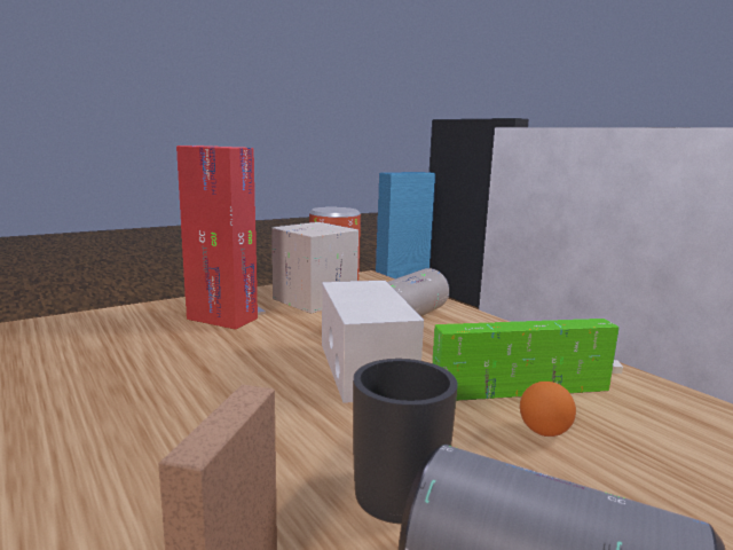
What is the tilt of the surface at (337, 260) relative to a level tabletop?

About 90°

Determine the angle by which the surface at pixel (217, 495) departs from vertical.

About 0°

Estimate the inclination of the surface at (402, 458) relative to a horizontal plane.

About 88°

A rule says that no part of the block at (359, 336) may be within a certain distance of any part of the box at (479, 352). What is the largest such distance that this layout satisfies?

About 13 millimeters

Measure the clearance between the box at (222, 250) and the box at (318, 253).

About 59 millimeters

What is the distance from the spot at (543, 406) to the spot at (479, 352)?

About 73 millimeters

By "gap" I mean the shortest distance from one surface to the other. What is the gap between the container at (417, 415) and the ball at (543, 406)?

About 87 millimeters

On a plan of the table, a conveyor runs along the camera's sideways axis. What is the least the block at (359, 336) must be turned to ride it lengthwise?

About 77°

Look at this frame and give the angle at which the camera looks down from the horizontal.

About 14°

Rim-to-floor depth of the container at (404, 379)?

About 70 millimeters

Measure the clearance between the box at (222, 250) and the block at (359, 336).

About 106 millimeters

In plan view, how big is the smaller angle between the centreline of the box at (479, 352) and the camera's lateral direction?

About 11°

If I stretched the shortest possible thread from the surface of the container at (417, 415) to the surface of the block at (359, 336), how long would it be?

About 88 millimeters

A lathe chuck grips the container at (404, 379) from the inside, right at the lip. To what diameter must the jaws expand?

About 52 millimeters

